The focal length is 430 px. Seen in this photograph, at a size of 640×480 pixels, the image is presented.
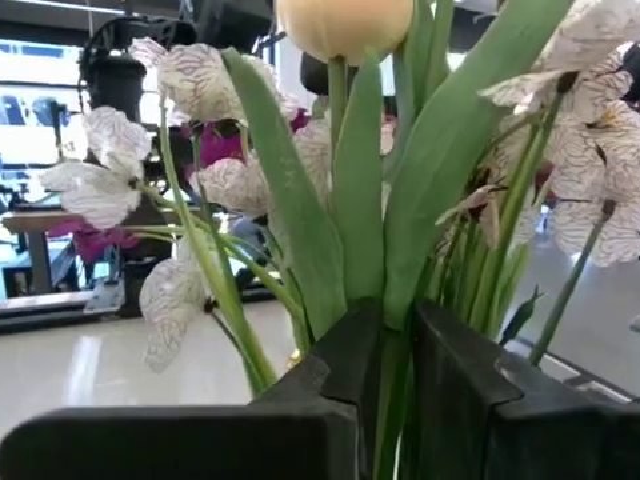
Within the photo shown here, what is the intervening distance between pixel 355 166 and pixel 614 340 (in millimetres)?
2947

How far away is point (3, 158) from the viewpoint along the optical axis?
3894 millimetres

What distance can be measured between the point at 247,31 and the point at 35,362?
49.3 centimetres

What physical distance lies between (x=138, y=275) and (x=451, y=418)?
0.723 meters

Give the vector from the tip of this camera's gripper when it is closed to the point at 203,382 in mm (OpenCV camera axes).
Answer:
(-158, 151, 420)

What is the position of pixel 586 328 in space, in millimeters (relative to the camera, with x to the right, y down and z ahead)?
(1684, 562, 2587)

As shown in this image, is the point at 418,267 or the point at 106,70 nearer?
the point at 418,267

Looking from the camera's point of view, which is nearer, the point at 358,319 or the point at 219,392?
the point at 358,319

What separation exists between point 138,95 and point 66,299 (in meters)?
0.371

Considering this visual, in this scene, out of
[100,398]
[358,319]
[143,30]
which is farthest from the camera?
[143,30]

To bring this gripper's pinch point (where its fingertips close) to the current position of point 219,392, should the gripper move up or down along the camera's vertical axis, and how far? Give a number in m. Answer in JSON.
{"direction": "down", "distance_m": 0.155}

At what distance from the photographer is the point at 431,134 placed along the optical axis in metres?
0.103

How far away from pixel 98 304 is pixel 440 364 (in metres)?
0.764

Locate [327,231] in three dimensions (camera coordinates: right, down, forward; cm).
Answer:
(0.2, -0.2, 10.6)

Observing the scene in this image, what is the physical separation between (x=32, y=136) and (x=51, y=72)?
58.9 cm

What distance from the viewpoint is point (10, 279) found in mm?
2513

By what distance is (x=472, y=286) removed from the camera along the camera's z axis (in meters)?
0.110

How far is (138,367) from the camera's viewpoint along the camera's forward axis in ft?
1.851

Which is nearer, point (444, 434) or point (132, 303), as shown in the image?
point (444, 434)

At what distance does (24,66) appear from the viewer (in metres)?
3.902

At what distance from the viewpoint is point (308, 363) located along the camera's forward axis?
0.072 metres

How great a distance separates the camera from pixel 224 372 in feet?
1.804

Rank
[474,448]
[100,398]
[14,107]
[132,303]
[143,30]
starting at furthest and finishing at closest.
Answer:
1. [14,107]
2. [132,303]
3. [143,30]
4. [100,398]
5. [474,448]

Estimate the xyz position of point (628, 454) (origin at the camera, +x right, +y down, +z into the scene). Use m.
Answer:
(0.026, 0.018, 0.034)

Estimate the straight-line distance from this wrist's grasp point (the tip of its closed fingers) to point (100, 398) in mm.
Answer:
491

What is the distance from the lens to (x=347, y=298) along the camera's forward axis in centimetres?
10.7

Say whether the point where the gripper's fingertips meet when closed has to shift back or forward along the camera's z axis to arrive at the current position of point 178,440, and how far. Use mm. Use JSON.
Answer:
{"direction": "back", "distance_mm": 72}
